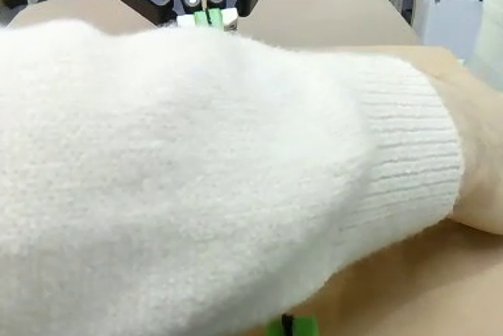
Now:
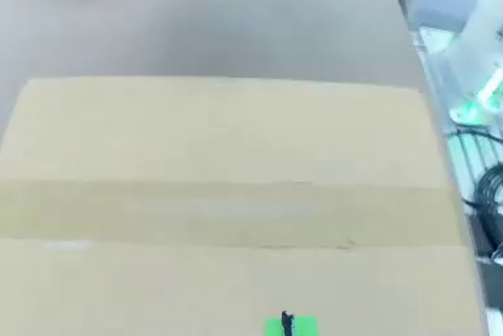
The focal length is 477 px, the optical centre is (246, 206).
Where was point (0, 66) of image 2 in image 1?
out of view
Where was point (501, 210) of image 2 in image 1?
out of view
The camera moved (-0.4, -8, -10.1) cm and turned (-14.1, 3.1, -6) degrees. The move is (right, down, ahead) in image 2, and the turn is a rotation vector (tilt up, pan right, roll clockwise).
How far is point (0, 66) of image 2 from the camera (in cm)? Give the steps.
In image 1: out of view, so can't triangulate
Depth ≈ 52.3 cm
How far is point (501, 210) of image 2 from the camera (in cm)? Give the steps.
In image 1: out of view, so can't triangulate
Depth ≈ 63.7 cm
